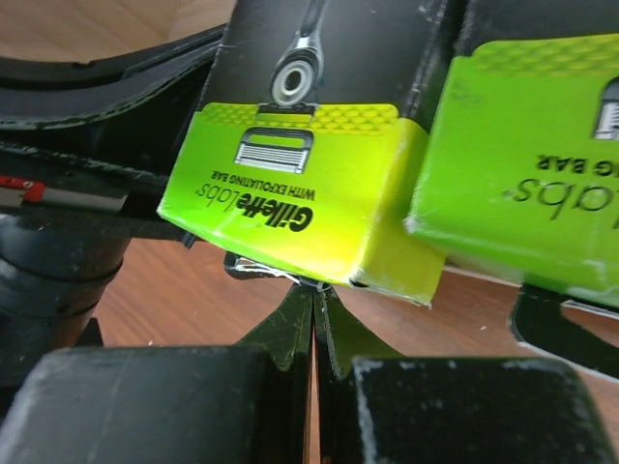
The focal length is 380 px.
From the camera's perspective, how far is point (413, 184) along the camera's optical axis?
99mm

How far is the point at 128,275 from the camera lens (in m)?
0.66

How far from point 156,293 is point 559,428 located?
637 millimetres

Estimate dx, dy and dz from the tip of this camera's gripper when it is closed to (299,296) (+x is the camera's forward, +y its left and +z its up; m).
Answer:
(-0.031, 0.004, 0.000)

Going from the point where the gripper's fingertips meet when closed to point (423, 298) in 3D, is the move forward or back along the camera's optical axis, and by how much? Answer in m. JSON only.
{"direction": "back", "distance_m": 0.035}

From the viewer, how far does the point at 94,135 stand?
141mm

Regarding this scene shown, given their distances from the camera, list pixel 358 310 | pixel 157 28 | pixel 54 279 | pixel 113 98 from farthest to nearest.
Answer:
1. pixel 358 310
2. pixel 157 28
3. pixel 54 279
4. pixel 113 98

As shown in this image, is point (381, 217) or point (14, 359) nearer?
point (381, 217)

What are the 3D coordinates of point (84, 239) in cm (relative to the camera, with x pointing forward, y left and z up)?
(15.7, 9.7, -0.1)

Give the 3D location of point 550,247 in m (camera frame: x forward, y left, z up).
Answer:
(0.071, -0.044, -0.002)

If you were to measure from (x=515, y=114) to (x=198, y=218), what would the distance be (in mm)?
102

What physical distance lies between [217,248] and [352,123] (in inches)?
18.24

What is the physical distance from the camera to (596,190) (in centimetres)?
6.9

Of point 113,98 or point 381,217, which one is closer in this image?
point 381,217

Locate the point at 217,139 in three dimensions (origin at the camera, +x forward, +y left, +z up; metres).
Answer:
(0.140, 0.037, 0.036)

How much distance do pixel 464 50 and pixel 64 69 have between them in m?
0.15

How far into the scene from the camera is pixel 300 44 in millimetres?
126

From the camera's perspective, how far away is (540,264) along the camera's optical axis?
7.2 cm

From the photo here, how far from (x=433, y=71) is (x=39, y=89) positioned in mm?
136

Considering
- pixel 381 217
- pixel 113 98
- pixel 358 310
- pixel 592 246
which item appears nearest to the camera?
pixel 592 246

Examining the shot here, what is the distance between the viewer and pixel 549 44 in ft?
0.27

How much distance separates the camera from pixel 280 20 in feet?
0.45

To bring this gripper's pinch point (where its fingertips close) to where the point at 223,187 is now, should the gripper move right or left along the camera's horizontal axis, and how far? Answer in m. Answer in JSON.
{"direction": "left", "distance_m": 0.031}

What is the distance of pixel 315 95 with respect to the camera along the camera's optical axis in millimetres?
116

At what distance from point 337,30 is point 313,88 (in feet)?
0.07

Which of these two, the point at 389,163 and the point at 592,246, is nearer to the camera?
the point at 592,246

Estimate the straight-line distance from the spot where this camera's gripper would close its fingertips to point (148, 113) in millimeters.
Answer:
96
